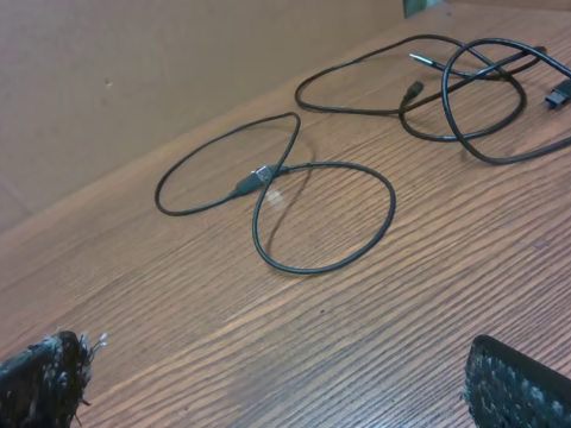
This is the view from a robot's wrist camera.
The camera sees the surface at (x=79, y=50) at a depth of 0.49 metres.
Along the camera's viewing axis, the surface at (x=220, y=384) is 0.25 metres out.
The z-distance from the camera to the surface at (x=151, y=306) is 0.33 metres.
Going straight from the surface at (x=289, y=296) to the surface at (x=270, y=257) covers 0.05 metres.
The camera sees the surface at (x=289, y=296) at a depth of 0.29 metres.
